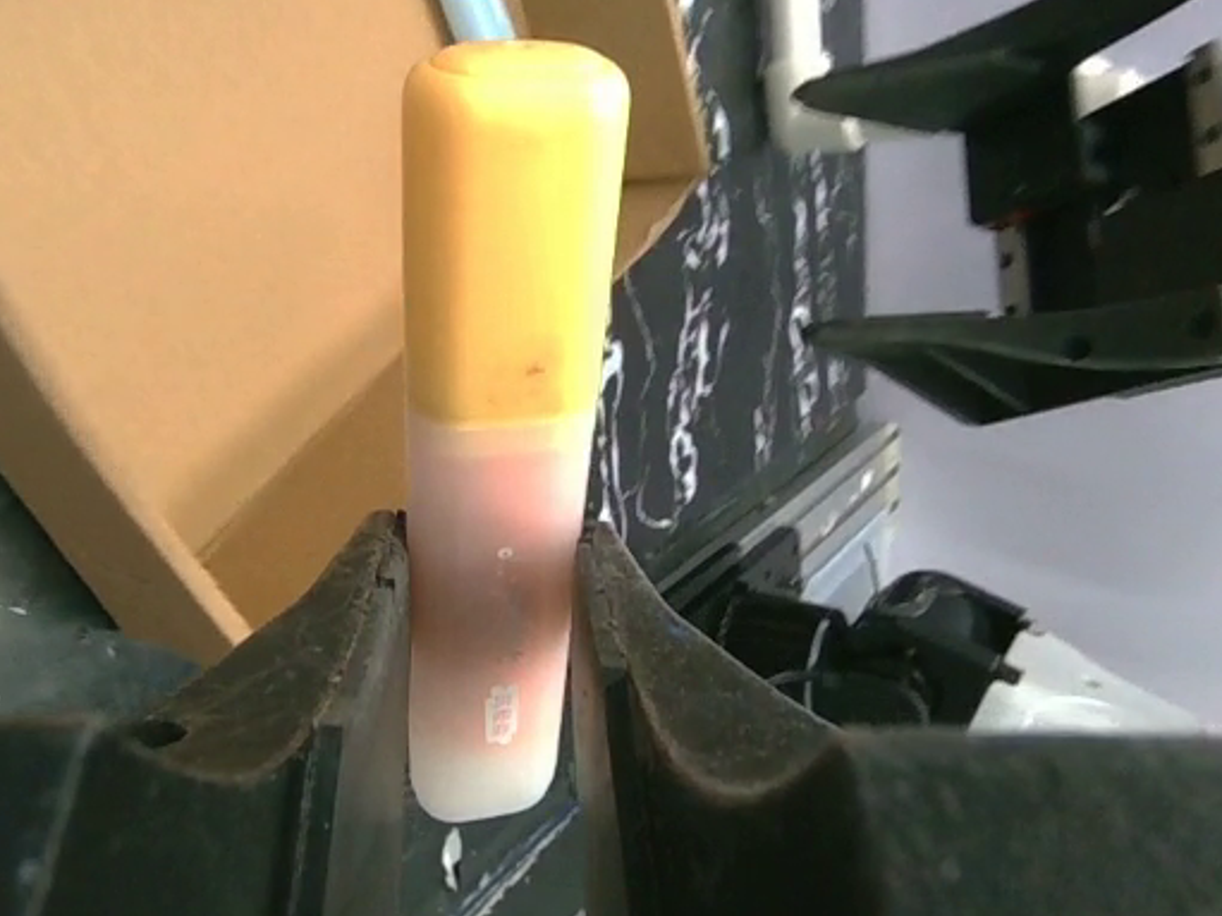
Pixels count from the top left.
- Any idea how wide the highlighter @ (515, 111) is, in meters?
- 0.022m
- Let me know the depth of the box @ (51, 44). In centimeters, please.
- 25.0cm
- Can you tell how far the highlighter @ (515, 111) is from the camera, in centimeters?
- 9.9cm
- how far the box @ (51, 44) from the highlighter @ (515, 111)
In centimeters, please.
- 19.8cm
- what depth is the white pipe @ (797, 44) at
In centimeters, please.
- 54.8cm
